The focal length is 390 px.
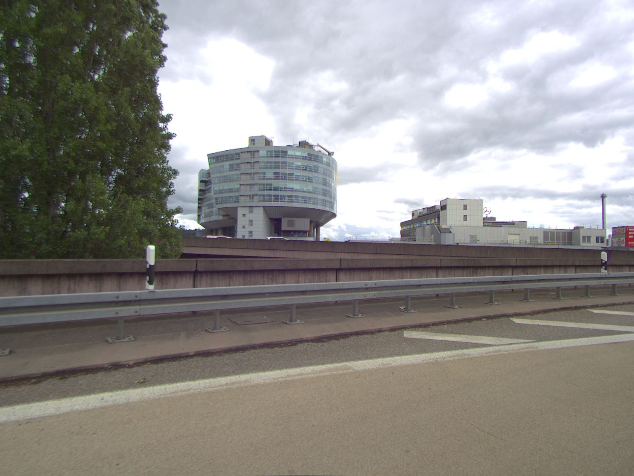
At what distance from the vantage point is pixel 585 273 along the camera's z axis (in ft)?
35.2

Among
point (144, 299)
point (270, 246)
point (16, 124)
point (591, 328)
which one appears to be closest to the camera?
point (144, 299)

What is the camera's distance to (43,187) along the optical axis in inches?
400

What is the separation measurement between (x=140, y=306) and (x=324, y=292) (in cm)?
290

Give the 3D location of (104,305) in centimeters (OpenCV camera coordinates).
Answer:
(-261, 79, 468)

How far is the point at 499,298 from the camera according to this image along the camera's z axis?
968 cm

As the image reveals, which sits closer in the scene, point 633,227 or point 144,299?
point 144,299

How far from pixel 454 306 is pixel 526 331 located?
1.86 meters

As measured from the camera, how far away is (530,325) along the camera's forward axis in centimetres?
712

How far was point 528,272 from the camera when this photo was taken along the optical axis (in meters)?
11.7

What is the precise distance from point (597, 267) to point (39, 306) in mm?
12974

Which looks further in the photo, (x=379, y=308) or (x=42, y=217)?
(x=42, y=217)

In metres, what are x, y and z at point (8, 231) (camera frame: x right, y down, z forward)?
(-9.68, -0.20, 11.92)

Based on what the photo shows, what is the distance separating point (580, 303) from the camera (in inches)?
376

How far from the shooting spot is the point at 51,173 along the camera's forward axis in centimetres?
1155

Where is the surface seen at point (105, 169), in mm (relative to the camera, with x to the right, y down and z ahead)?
(-6744, -2105, 12200)

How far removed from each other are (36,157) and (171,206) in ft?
16.7

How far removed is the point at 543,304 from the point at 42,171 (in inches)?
498

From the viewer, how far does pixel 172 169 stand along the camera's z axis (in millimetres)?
14685

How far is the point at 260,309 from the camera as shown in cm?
727

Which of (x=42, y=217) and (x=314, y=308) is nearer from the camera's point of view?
(x=314, y=308)

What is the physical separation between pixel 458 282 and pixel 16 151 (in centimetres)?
1055

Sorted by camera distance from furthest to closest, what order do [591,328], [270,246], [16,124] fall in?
[270,246]
[16,124]
[591,328]
